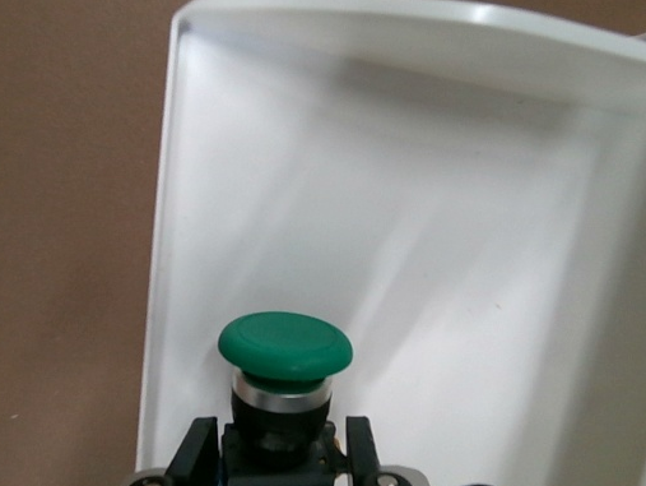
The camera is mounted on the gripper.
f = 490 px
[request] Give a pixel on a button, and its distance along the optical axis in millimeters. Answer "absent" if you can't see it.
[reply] 284,369, 126 millimetres
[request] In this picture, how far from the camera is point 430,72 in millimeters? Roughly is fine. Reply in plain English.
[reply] Estimated at 165 millimetres.
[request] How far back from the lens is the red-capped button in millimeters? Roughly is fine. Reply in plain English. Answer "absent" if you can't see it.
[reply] absent
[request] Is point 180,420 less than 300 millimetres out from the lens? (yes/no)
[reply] yes
